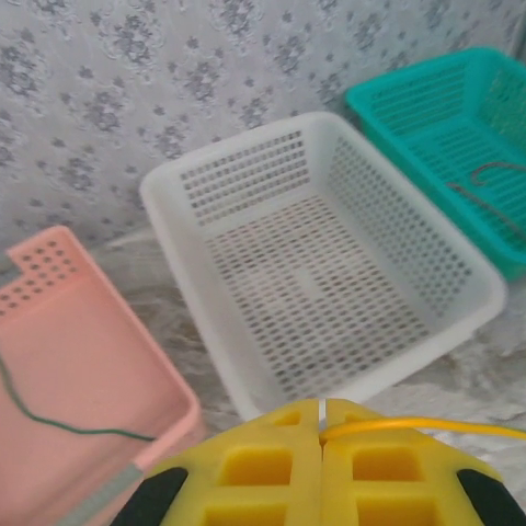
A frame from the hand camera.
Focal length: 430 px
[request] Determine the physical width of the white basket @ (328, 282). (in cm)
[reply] 26.6 cm
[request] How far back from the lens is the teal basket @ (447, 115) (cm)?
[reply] 69.2 cm
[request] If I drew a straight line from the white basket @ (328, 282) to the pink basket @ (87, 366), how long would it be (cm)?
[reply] 28.4 cm
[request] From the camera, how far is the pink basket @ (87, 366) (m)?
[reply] 0.465 m
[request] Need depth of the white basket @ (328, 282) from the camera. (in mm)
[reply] 519 mm
